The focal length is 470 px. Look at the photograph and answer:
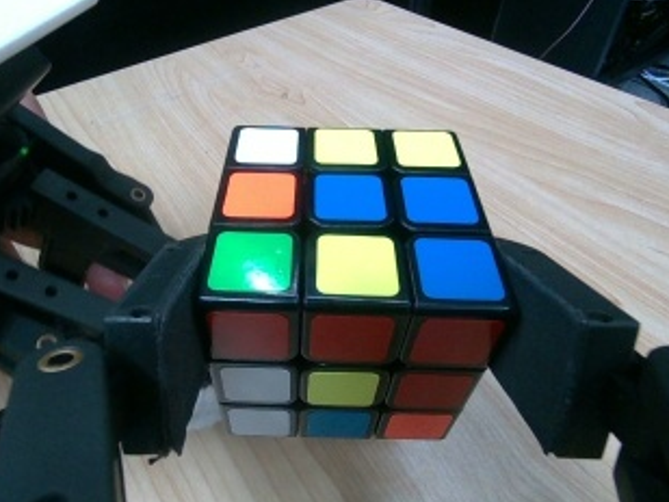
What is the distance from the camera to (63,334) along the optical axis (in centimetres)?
11.8

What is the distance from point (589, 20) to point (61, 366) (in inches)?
59.70

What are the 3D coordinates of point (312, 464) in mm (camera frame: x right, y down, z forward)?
(-8, 79, 175)

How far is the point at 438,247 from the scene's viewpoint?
86 mm

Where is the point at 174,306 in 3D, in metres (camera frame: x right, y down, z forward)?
(-0.024, 0.008, 0.068)

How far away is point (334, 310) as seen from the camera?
7.7cm

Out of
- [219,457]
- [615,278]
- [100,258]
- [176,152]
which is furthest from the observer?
[176,152]

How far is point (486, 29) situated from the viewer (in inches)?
55.92

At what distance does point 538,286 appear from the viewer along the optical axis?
0.077 meters

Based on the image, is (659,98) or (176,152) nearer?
(176,152)

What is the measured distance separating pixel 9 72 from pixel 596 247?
0.862ft

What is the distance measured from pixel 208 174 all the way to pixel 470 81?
0.227 meters

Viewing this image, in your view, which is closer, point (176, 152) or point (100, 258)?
point (100, 258)

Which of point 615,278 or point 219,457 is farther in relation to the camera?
point 615,278

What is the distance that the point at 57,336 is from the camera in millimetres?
115

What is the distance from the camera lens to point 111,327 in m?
0.063

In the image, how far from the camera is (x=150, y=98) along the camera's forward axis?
0.374 meters

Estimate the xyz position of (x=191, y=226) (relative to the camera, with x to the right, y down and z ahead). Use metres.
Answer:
(-0.083, -0.014, 0.266)

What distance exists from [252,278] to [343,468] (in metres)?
0.123

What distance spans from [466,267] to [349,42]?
41.2 centimetres

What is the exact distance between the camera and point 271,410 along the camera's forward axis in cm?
9.8

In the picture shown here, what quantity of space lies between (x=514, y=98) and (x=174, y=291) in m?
0.357

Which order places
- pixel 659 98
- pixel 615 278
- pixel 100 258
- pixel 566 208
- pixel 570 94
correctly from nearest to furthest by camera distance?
pixel 100 258, pixel 615 278, pixel 566 208, pixel 570 94, pixel 659 98
